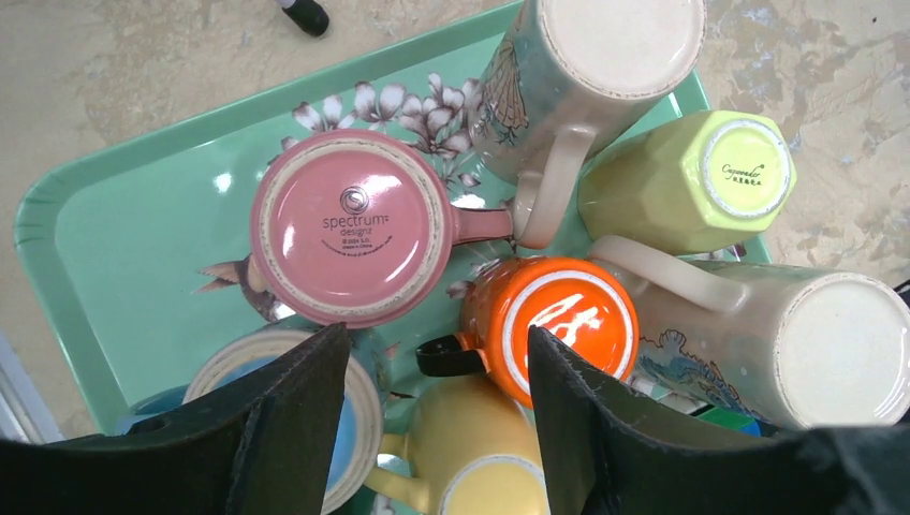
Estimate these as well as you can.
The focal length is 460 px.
To approach the orange mug at pixel <557, 294> from the side facing the pink mug at pixel <358, 225>, do I come in from the left or right, in the camera view? Answer: left
Which side of the pink mug at pixel <358, 225> needs a block so the orange mug at pixel <557, 294> can't slide sideways into it, left or right, from the camera's view? Answer: right
